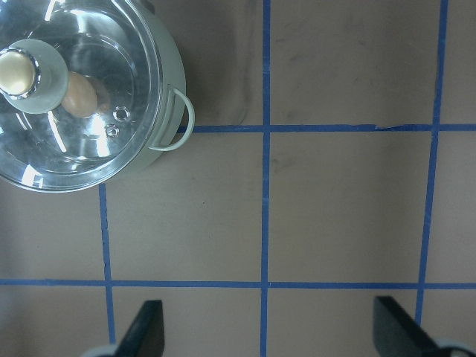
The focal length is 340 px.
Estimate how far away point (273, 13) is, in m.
0.459
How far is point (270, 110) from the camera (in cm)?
48.1
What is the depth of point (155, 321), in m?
0.133
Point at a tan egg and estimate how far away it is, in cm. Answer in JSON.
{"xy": [79, 102], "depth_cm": 38.8}
